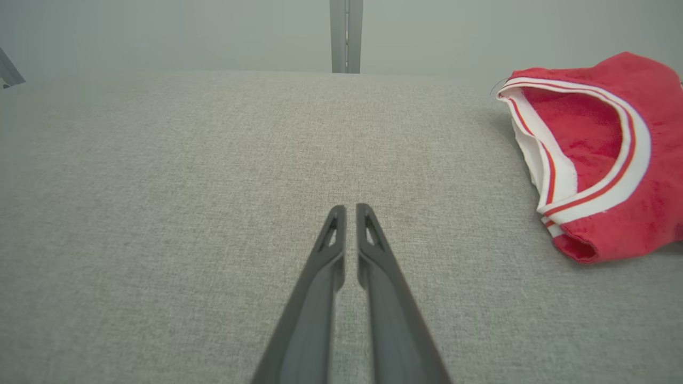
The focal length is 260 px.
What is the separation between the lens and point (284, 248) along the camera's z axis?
0.173 meters

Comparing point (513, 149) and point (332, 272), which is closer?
point (332, 272)

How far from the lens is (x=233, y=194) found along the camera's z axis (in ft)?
0.664

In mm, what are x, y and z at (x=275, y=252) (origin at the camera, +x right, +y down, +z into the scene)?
(-43, 39, 171)

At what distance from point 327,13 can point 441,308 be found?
2.216 feet

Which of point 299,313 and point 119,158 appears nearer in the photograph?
point 299,313

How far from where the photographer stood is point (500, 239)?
0.586ft

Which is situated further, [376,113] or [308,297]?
[376,113]

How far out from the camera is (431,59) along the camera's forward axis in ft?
2.173

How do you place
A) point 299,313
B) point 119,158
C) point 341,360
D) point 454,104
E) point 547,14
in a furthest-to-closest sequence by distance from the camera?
1. point 547,14
2. point 454,104
3. point 119,158
4. point 341,360
5. point 299,313

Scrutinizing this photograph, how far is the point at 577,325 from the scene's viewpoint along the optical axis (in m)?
0.144

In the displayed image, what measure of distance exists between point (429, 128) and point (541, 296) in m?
0.174

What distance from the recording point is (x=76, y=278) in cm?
16.0

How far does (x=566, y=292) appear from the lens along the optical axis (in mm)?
156

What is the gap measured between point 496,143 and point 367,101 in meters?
0.147

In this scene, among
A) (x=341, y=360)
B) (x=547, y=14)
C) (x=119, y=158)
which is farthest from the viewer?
(x=547, y=14)

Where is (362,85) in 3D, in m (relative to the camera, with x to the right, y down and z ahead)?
(0.029, -0.144, 0.358)

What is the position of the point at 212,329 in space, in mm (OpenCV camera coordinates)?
(-70, 76, 143)

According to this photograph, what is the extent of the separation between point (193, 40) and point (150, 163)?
0.609 m

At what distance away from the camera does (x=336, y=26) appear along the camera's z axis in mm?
630

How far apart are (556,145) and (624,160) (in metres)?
0.049

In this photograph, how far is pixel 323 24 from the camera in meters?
0.629

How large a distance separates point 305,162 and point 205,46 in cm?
65.5
